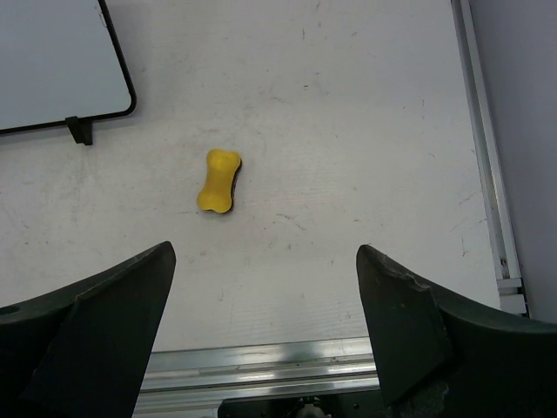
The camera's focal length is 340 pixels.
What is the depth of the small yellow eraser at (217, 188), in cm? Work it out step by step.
Actual span: about 6.9 cm
Endpoints: (213, 210), (225, 151)
Span in pixels = sqrt((225 - 213)^2 + (210 - 151)^2) = 60 px
Depth = focal length * actual span / span in pixels = 340 * 6.9 / 60 = 39.1 cm
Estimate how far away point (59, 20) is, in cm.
34.8
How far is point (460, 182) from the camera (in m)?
0.397
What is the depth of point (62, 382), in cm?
7.6
